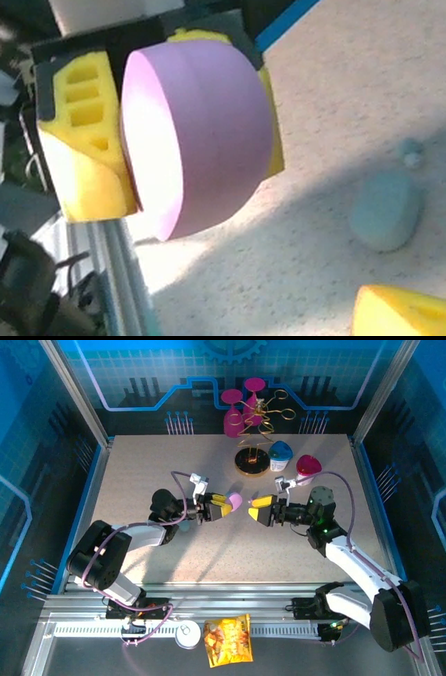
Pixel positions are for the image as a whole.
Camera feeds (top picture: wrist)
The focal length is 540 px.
> Need to know how long the pale blue earbud at (387, 208) is before moving on. Answer in cm. Round it. Digits only.
6
